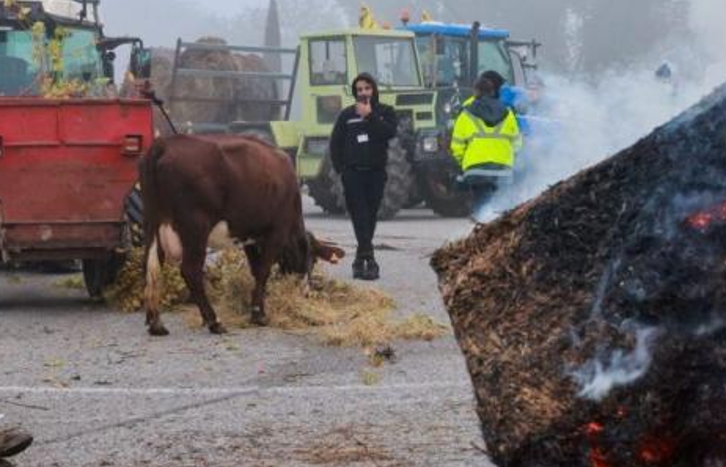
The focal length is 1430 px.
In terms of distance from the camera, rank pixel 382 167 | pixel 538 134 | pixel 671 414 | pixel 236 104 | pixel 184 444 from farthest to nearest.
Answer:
pixel 236 104, pixel 538 134, pixel 382 167, pixel 184 444, pixel 671 414

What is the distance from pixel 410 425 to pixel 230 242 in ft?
13.5

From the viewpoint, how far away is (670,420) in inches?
175

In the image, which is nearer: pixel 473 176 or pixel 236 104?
pixel 473 176

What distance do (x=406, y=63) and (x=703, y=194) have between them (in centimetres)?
1859

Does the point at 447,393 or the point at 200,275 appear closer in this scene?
the point at 447,393

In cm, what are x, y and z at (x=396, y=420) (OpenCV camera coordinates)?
(18, 102, 783)

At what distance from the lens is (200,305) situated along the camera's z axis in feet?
36.5

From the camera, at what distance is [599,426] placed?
4.53 metres

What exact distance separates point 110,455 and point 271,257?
4553 millimetres

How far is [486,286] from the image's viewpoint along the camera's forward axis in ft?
17.5

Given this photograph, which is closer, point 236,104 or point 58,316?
point 58,316

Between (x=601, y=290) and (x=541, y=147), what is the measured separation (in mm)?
13721

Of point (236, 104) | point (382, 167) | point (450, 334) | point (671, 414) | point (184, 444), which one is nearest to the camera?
point (671, 414)

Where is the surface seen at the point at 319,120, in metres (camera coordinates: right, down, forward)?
(-0.69, -1.81, 22.73)

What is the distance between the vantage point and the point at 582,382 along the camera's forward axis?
462 cm

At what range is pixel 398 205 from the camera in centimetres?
2237

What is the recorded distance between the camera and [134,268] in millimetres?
12570

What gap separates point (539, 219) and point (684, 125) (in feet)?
2.13

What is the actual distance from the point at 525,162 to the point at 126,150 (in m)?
6.43

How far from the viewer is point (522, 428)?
4.71 m

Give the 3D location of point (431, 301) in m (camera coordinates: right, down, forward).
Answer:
(0.61, 0.61, 12.86)

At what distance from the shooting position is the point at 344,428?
7657 millimetres
